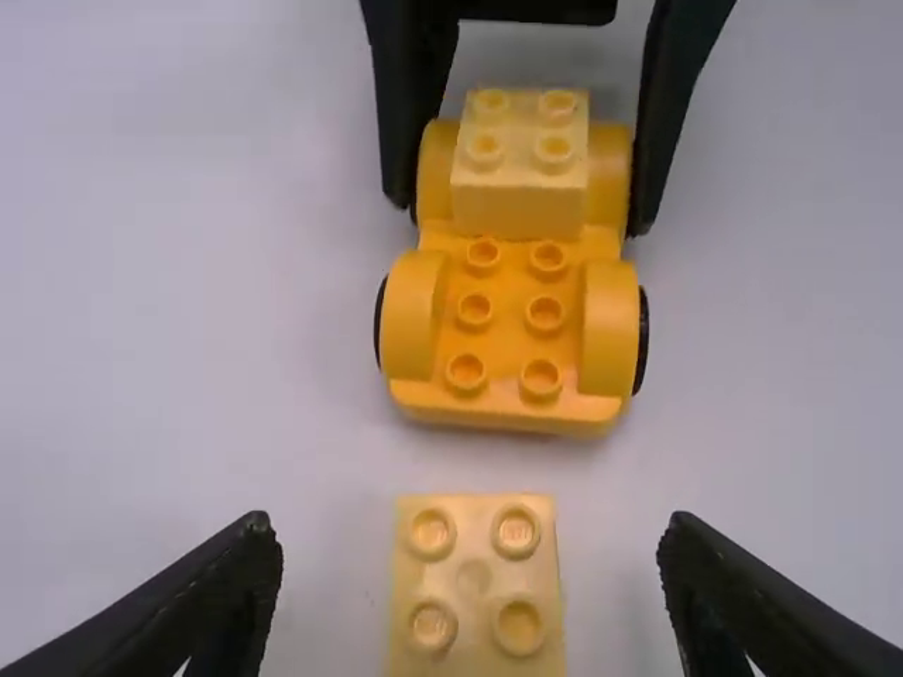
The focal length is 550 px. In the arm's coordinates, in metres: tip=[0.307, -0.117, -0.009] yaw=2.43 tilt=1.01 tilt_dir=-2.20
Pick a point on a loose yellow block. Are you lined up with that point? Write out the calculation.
Loose yellow block: pixel (474, 580)
Spot straight below the gripper: (474, 555)
Offset right in the image ≈ 0.000 m
Offset up in the image ≈ -0.005 m
Image right, in the arm's axes = (cos(yaw), sin(yaw)) = (cos(2.43), sin(2.43)) = (-0.757, 0.653)
Image up, in the arm's axes = (-sin(yaw), cos(yaw)) = (-0.653, -0.757)
Move = offset right · image right + offset up · image up = 0.000 · (-0.757, 0.653) + (-0.005) · (-0.653, -0.757) = (0.003, 0.004) m
Target = tip + move = (0.307, -0.117) + (0.003, 0.004) = (0.310, -0.113) m
Length of the move = √(0.003² + 0.004²) = 0.005 m
Lined up (within 0.02 m)? 0.005 < 0.02, so yes
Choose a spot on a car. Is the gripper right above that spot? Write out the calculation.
Car: pixel (508, 404)
Spot straight below the gripper: (474, 555)
Offset right in the image ≈ 0.009 m
Offset up in the image ≈ 0.031 m
Image right, in the arm's axes = (cos(yaw), sin(yaw)) = (cos(2.43), sin(2.43)) = (-0.757, 0.653)
Image up, in the arm's axes = (-sin(yaw), cos(yaw)) = (-0.653, -0.757)
Move = offset right · image right + offset up · image up = 0.009 · (-0.757, 0.653) + 0.031 · (-0.653, -0.757) = (-0.027, -0.018) m
Target = tip + move = (0.307, -0.117) + (-0.027, -0.018) = (0.280, -0.135) m
Length of the move = √((-0.027)² + (-0.018)²) = 0.032 m
Lined up (within 0.02 m)? 0.032 ≥ 0.02, so no
